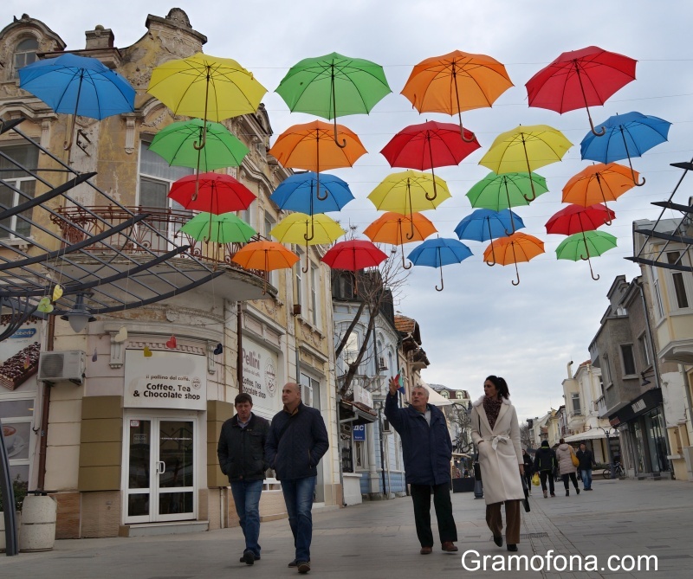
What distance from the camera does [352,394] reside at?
31.8m

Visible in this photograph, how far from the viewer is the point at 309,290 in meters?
26.3

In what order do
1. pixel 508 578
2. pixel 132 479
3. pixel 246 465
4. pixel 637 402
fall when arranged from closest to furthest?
pixel 508 578 < pixel 246 465 < pixel 132 479 < pixel 637 402

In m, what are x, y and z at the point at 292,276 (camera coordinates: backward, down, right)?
(-24.14, -0.43, -1.80)

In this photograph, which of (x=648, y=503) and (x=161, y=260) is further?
(x=648, y=503)

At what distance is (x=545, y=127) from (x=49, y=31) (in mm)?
12439

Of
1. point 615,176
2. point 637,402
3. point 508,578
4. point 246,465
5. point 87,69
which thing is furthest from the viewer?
point 637,402

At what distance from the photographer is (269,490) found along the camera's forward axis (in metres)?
19.8

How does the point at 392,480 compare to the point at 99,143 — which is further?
the point at 392,480

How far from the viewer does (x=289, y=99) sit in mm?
10625

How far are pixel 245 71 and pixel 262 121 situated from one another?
465 inches

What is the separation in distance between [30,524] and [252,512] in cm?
485

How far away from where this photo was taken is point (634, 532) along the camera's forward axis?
923cm

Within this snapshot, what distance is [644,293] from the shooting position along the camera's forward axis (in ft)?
107

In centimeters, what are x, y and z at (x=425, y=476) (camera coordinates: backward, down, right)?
(-808, 208, 88)

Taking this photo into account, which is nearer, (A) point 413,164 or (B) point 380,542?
(B) point 380,542

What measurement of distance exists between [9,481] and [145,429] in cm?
519

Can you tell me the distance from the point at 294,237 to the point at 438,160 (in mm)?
3458

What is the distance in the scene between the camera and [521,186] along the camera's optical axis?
44.5 ft

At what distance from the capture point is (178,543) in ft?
40.5

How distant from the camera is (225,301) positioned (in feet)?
59.1

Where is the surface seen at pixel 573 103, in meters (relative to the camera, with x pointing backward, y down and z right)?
(-10.72, -2.75, 3.36)

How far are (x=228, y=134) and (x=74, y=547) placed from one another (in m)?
7.51
